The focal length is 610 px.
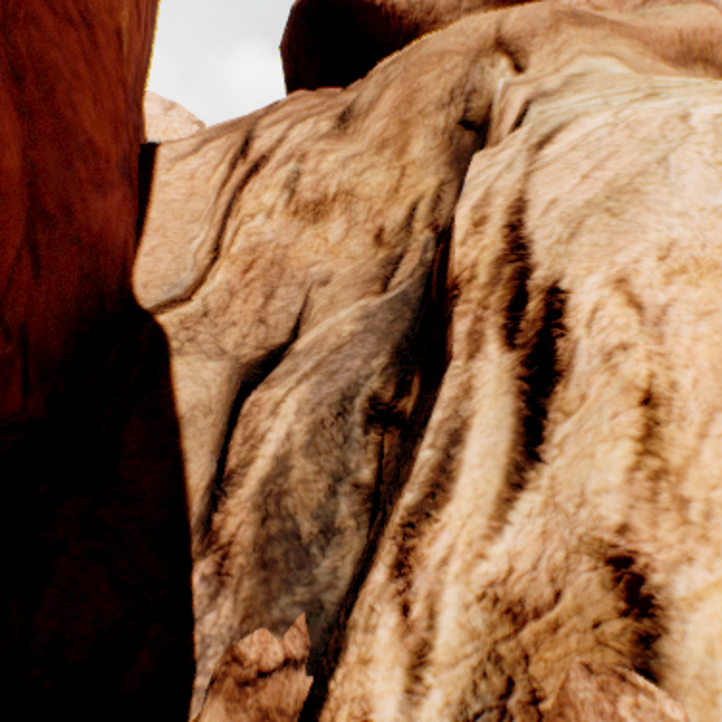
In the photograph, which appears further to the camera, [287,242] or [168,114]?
[168,114]

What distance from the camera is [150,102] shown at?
69.2m

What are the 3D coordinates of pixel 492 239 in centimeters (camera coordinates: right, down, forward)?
(80, -76, 378)

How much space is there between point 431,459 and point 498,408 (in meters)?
0.44

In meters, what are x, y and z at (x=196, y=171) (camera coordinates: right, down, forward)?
(-1.98, -2.28, 7.10)

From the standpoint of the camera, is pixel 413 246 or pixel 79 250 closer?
pixel 79 250

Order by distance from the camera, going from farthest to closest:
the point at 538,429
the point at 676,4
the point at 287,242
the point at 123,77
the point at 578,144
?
the point at 676,4 → the point at 287,242 → the point at 123,77 → the point at 578,144 → the point at 538,429

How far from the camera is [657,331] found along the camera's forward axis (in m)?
3.04

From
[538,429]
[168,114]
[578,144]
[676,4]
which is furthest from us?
[168,114]

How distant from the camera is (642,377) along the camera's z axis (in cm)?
294

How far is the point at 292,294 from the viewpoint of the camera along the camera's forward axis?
236 inches

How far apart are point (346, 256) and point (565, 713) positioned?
427 cm

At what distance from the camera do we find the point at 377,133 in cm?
640

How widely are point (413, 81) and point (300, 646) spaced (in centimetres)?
546

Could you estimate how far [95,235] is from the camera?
16.0ft

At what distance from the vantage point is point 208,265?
6250 mm

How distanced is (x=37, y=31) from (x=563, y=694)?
15.6 ft

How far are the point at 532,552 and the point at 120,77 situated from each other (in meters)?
4.75

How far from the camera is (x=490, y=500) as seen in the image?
298cm

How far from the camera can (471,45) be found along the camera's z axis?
21.5 ft

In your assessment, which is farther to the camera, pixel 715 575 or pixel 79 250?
pixel 79 250

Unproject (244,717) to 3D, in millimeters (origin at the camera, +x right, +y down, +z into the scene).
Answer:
(-743, 2220, 4001)

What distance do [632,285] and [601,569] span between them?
136 cm
